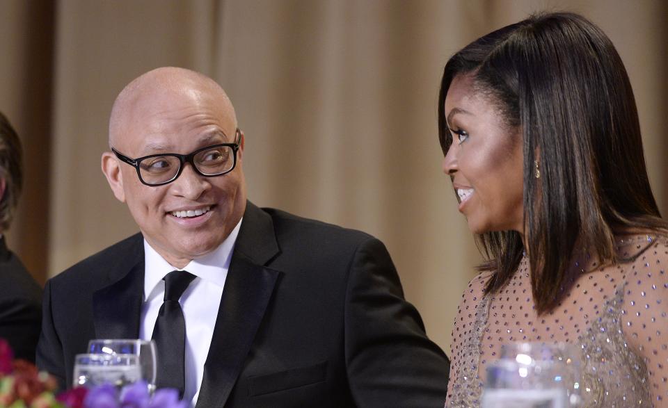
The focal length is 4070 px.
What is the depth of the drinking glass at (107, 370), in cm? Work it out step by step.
Edges: (73, 371), (141, 372)
Physical span ≈ 6.7 cm
Span in pixels = √((141 − 73)² + (372 − 371)²) = 68 px
Depth = focal length × physical span / span in pixels = 4070 × 6.7 / 68 = 401.0 cm
